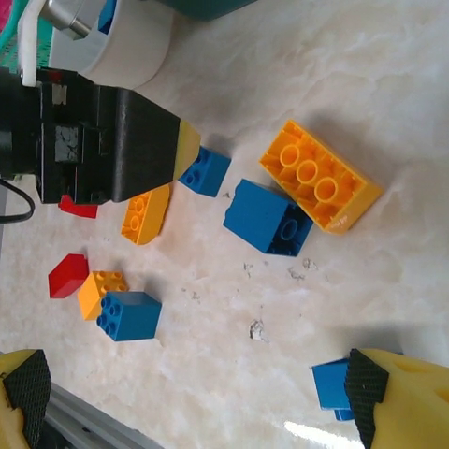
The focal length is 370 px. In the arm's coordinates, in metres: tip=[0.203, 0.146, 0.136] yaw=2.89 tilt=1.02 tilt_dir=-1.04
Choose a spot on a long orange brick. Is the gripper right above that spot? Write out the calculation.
Long orange brick: at (321, 178)
Going straight down, the gripper lands at: (397, 336)
Gap right in the image: about -0.022 m
Gap up in the image: about 0.081 m
Image right, in the arm's axes = (cos(yaw), sin(yaw)) = (cos(2.89), sin(2.89)) = (-0.969, 0.249)
Image up, in the arm's axes = (-sin(yaw), cos(yaw)) = (-0.249, -0.969)
Move = gap right * image right + gap up * image up = -0.022 * (-0.969, 0.249) + 0.081 * (-0.249, -0.969) = (0.001, -0.084) m
Target = tip + move = (0.203, 0.146) + (0.001, -0.084) = (0.204, 0.062) m
Distance to move = sqrt(0.001^2 + (-0.084)^2) = 0.084 m
Lined up (within 0.02 m)? 0.084 >= 0.02, so no
